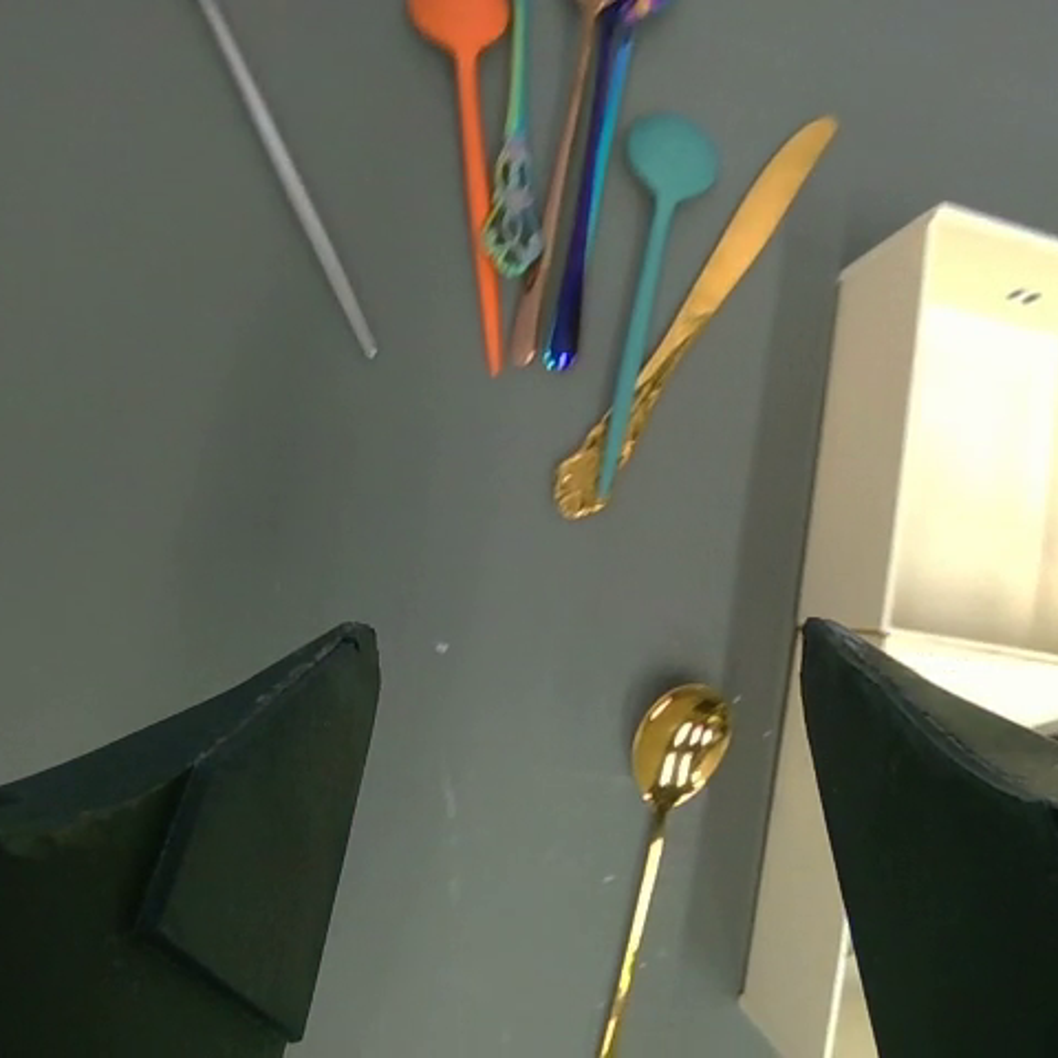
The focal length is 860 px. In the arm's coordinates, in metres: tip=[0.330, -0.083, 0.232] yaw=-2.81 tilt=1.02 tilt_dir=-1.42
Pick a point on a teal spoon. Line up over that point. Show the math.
Teal spoon: at (673, 159)
Spot straight below the gripper: (451, 638)
Error right in the image ≈ 0.090 m
Error up in the image ≈ 0.207 m
Image right, in the arm's axes = (cos(yaw), sin(yaw)) = (cos(-2.81), sin(-2.81)) = (-0.946, -0.326)
Image up, in the arm's axes = (-sin(yaw), cos(yaw)) = (0.326, -0.946)
Move = error right × image right + error up × image up = 0.090 × (-0.946, -0.326) + 0.207 × (0.326, -0.946) = (-0.018, -0.225) m
New position = tip + move = (0.330, -0.083) + (-0.018, -0.225) = (0.312, -0.308) m
Length of the move = √((-0.018)² + (-0.225)²) = 0.226 m
Lined up before the move (within 0.02 m)? 0.226 ≥ 0.02, so no
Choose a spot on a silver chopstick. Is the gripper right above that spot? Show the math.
Silver chopstick: at (287, 170)
Spot straight below the gripper: (451, 638)
Error right in the image ≈ -0.070 m
Error up in the image ≈ 0.184 m
Image right, in the arm's axes = (cos(yaw), sin(yaw)) = (cos(-2.81), sin(-2.81)) = (-0.946, -0.326)
Image up, in the arm's axes = (-sin(yaw), cos(yaw)) = (0.326, -0.946)
Move = error right × image right + error up × image up = -0.070 × (-0.946, -0.326) + 0.184 × (0.326, -0.946) = (0.126, -0.151) m
New position = tip + move = (0.330, -0.083) + (0.126, -0.151) = (0.456, -0.234) m
Length of the move = √(0.126² + (-0.151)²) = 0.197 m
Lined up (within 0.02 m)? 0.197 ≥ 0.02, so no
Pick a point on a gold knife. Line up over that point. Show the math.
Gold knife: at (781, 177)
Spot straight below the gripper: (451, 638)
Error right in the image ≈ 0.145 m
Error up in the image ≈ 0.210 m
Image right, in the arm's axes = (cos(yaw), sin(yaw)) = (cos(-2.81), sin(-2.81)) = (-0.946, -0.326)
Image up, in the arm's axes = (-sin(yaw), cos(yaw)) = (0.326, -0.946)
Move = error right × image right + error up × image up = 0.145 × (-0.946, -0.326) + 0.210 × (0.326, -0.946) = (-0.069, -0.246) m
New position = tip + move = (0.330, -0.083) + (-0.069, -0.246) = (0.261, -0.329) m
Length of the move = √((-0.069)² + (-0.246)²) = 0.255 m
Lined up before the move (within 0.02 m)? 0.255 ≥ 0.02, so no
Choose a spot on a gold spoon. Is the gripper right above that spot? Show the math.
Gold spoon: at (684, 732)
Spot straight below the gripper: (451, 638)
Error right in the image ≈ 0.092 m
Error up in the image ≈ -0.038 m
Image right, in the arm's axes = (cos(yaw), sin(yaw)) = (cos(-2.81), sin(-2.81)) = (-0.946, -0.326)
Image up, in the arm's axes = (-sin(yaw), cos(yaw)) = (0.326, -0.946)
Move = error right × image right + error up × image up = 0.092 × (-0.946, -0.326) + (-0.038) × (0.326, -0.946) = (-0.099, 0.006) m
New position = tip + move = (0.330, -0.083) + (-0.099, 0.006) = (0.231, -0.077) m
Length of the move = √((-0.099)² + 0.006²) = 0.099 m
Lined up (within 0.02 m)? 0.099 ≥ 0.02, so no
